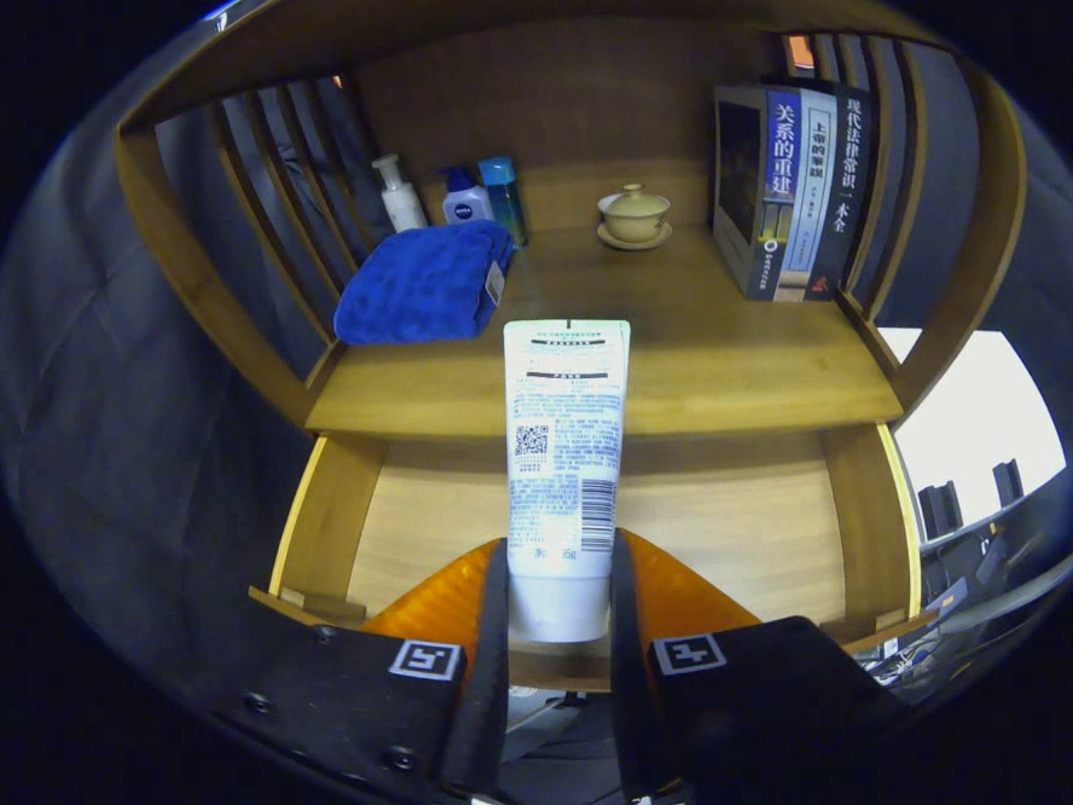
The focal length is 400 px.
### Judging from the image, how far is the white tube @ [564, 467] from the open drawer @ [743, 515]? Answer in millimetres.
288mm

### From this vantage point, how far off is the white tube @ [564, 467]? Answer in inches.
5in

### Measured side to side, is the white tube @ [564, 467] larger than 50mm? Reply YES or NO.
NO

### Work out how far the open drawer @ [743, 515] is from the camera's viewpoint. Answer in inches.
13in

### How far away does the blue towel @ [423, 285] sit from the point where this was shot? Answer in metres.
0.35m

